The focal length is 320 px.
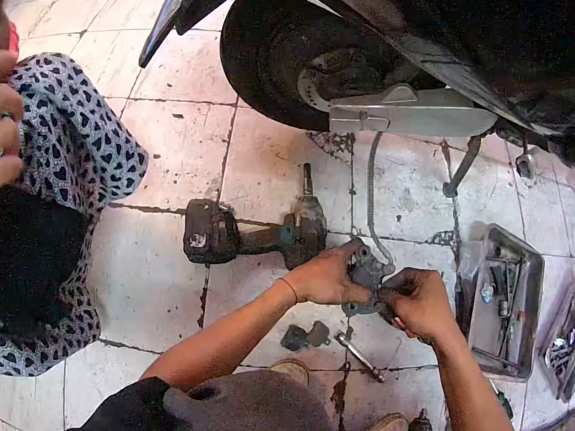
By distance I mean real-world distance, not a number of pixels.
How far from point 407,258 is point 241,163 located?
1.467 ft

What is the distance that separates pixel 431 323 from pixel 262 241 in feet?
1.167

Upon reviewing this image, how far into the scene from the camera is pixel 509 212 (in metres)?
0.814

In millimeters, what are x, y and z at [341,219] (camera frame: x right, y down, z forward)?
(120, 10, 714)

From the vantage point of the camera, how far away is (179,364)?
33.4 cm

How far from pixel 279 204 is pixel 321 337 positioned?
30.3cm

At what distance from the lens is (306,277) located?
0.422 m

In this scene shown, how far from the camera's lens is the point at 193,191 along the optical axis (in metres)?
0.679

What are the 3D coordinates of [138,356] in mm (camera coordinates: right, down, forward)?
(-297, 284, 550)

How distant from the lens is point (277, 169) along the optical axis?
73.4cm

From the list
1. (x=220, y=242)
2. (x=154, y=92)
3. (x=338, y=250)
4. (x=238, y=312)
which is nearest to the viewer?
(x=238, y=312)

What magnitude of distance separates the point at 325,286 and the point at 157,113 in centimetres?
59.9

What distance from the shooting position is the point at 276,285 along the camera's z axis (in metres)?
0.400

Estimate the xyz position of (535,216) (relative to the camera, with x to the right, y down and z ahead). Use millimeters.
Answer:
(827, 5, 830)

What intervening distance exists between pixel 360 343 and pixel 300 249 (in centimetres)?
24.6

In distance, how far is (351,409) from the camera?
0.571m

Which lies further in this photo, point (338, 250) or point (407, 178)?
point (407, 178)

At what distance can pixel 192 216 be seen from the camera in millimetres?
594

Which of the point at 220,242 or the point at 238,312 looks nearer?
the point at 238,312

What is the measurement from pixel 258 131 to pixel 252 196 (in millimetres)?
174

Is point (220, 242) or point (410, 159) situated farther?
point (410, 159)

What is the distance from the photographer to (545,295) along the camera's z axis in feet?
2.326

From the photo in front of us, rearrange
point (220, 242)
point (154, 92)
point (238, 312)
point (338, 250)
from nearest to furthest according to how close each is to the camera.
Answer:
point (238, 312), point (338, 250), point (220, 242), point (154, 92)
